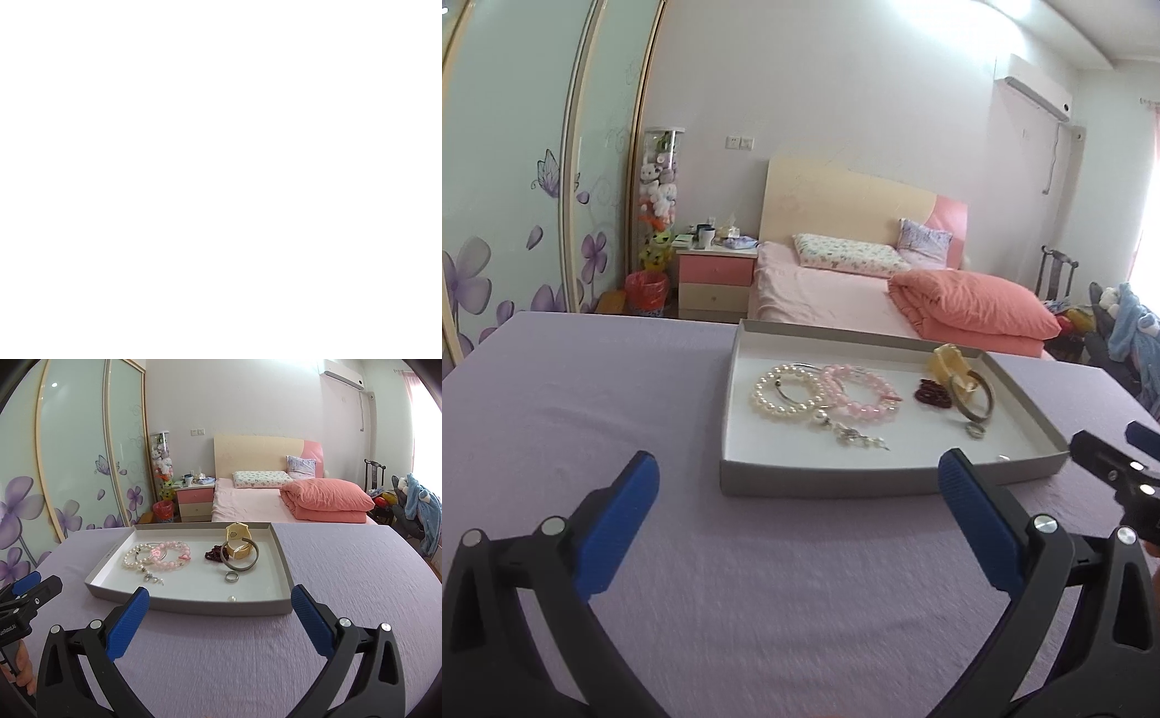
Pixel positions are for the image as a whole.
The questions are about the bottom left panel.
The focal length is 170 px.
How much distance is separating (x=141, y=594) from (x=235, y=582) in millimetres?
181

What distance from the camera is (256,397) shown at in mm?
1577

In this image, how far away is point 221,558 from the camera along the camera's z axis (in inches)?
11.22

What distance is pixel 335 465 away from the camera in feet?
6.41

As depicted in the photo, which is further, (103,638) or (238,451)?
(238,451)

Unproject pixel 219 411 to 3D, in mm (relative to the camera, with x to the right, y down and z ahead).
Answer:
(-11, -1587, 1694)

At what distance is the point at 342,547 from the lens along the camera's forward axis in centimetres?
31.3

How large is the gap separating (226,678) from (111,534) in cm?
45.8

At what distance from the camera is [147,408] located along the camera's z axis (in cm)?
163.1

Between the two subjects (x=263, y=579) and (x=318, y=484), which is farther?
(x=318, y=484)

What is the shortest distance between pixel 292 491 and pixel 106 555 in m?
1.26

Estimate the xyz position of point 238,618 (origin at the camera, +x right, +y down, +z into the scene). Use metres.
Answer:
(0.022, 0.104, 0.203)

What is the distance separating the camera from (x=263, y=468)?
78.37 inches

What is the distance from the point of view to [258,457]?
6.335 ft

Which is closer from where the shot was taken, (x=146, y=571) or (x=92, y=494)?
(x=146, y=571)

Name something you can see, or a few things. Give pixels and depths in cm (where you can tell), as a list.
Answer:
- single pearl [232,599]
- pink bed [263,500]: 144.0 cm
- grey open cuff [240,561]: 29.9 cm
- pink bead bracelet [173,557]
- cream-yellow watch [238,539]
- silver ring [232,576]

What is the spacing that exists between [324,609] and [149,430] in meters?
2.48

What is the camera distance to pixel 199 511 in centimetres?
202.3
